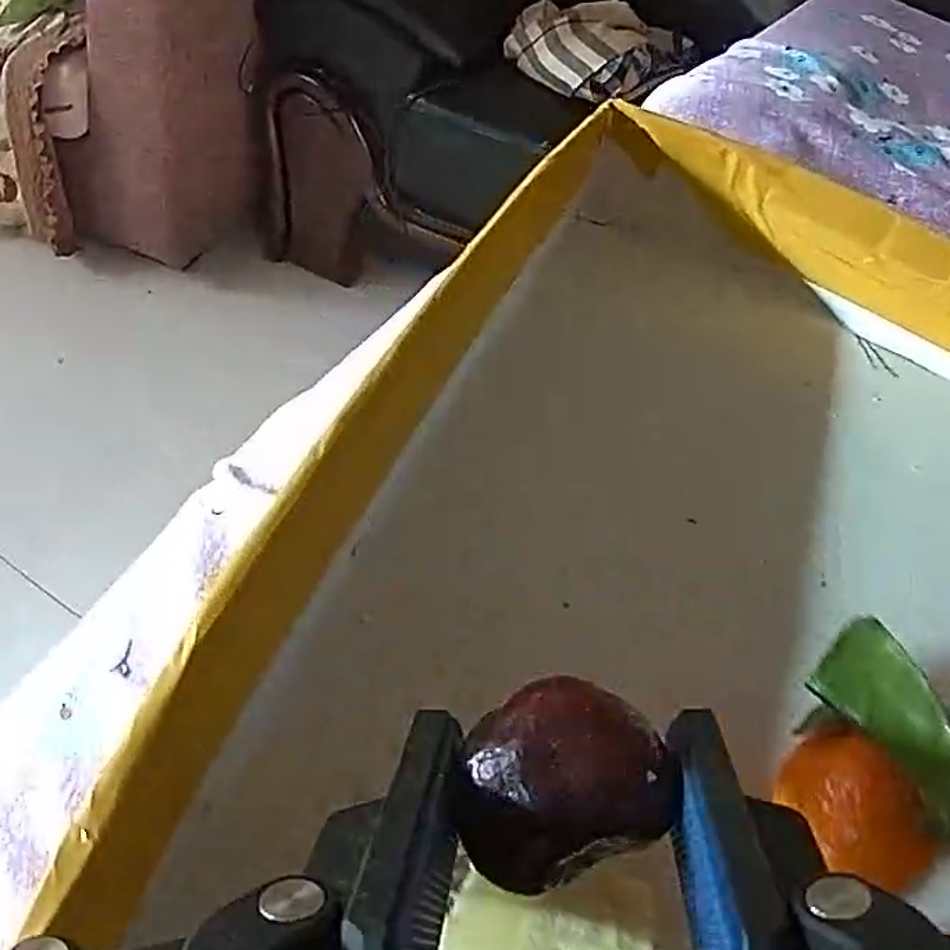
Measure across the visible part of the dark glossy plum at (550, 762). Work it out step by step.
Actual size ≈ 2.5 cm
Edges: (517, 691), (596, 862)
Apparent size = √((596 - 517)² + (862 - 691)²) = 188 px
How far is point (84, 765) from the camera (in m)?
0.14
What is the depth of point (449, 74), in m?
1.03
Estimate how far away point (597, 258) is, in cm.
24.5
